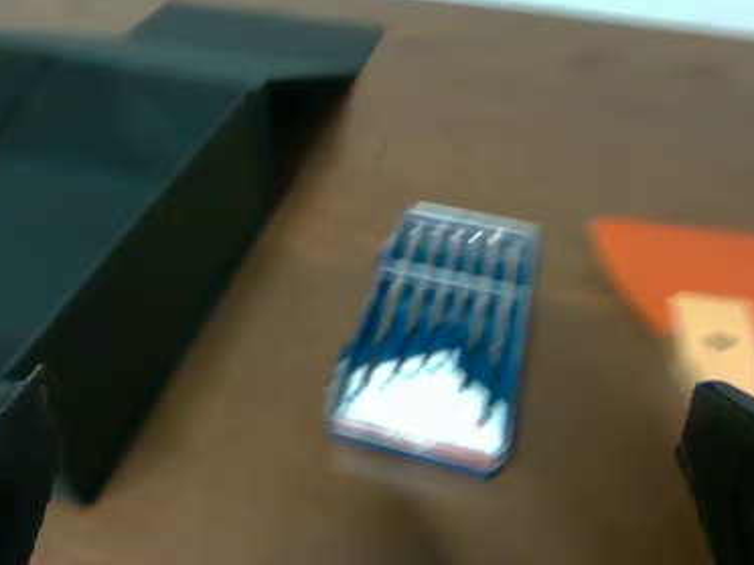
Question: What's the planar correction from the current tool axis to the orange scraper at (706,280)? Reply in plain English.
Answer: Aligning the claw with the orange scraper at (706,280) in gripper coordinates takes 16.8 centimetres right and 10.1 centimetres down.

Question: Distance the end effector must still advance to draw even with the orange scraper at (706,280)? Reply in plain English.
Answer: The fingertips would draw even with the orange scraper at (706,280) after a forward move of 20.7 centimetres.

